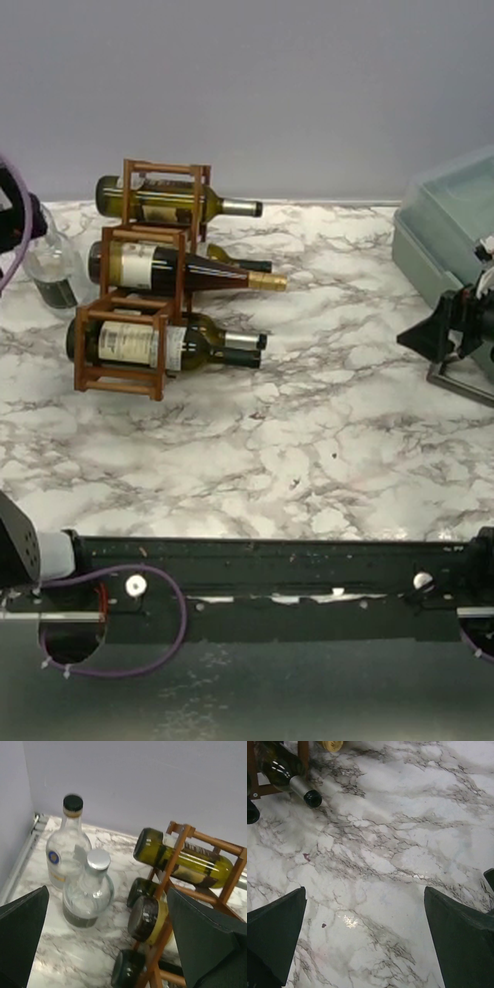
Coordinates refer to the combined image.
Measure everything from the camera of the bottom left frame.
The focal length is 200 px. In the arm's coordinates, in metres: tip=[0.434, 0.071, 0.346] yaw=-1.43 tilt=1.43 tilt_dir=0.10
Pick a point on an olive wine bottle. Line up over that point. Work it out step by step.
Olive wine bottle: pixel (185, 860)
Going straight down, the gripper lands at: (71, 956)
Error right in the image: about 0.186 m
Error up in the image: about 0.152 m
Image right, in the arm's axes = (cos(yaw), sin(yaw)) = (cos(-1.43), sin(-1.43)) = (0.140, -0.990)
Image up, in the arm's axes = (-sin(yaw), cos(yaw)) = (0.990, 0.140)
Move = error right * image right + error up * image up = 0.186 * (0.140, -0.990) + 0.152 * (0.990, 0.140) = (0.177, -0.163) m
Target = tip + move = (0.434, 0.071) + (0.177, -0.163) = (0.611, -0.092) m
Length of the move = sqrt(0.177^2 + (-0.163)^2) = 0.241 m
Already lined up (within 0.02 m)? 0.241 >= 0.02, so no
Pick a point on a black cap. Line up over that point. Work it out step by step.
Black cap: pixel (73, 802)
Going straight down, the gripper lands at: (71, 956)
Error right in the image: about -0.036 m
Error up in the image: about 0.167 m
Image right, in the arm's axes = (cos(yaw), sin(yaw)) = (cos(-1.43), sin(-1.43)) = (0.140, -0.990)
Image up, in the arm's axes = (-sin(yaw), cos(yaw)) = (0.990, 0.140)
Move = error right * image right + error up * image up = -0.036 * (0.140, -0.990) + 0.167 * (0.990, 0.140) = (0.160, 0.059) m
Target = tip + move = (0.434, 0.071) + (0.160, 0.059) = (0.594, 0.130) m
Length of the move = sqrt(0.160^2 + 0.059^2) = 0.171 m
Already lined up (within 0.02 m)? 0.171 >= 0.02, so no
